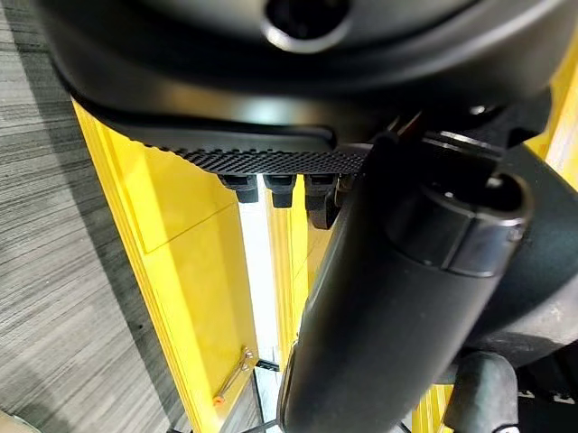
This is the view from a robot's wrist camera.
Q1. Is point [330, 156] set back farther from the camera than point [190, 226]? Return JSON.
A1. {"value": false}

Q2. Could you estimate how far point [442, 94] is from the camera? Use centimetres. Return JSON.
A2. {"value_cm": 4.8}

Q3. Work out whether point [358, 136] or point [104, 374] is the more distant one. Return JSON.
A3. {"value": "point [104, 374]"}

Q4. Between point [289, 164] and point [180, 359], which is nearer the lens? Return JSON.
A4. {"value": "point [289, 164]"}

Q5. Find the distance between point [289, 164] and point [104, 374]. Use centimetres. Return JSON.
A5. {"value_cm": 102.5}

Q6. what is distance between point [330, 156] and point [442, 94]
Use centimetres. Return JSON.
A6. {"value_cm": 3.8}

Q7. distance point [190, 226] and point [358, 136]
Use centimetres. Return JSON.
A7. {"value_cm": 80.2}

